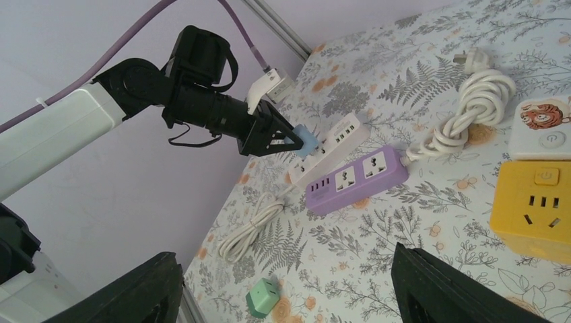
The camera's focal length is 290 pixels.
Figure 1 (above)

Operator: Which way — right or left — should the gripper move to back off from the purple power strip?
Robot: Left.
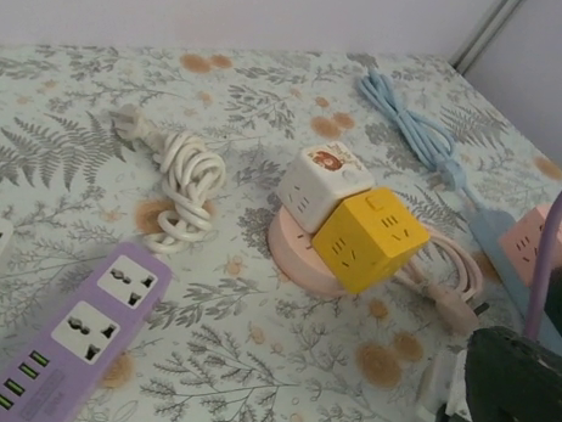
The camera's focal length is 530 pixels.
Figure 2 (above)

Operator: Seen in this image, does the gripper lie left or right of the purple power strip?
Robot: Right.
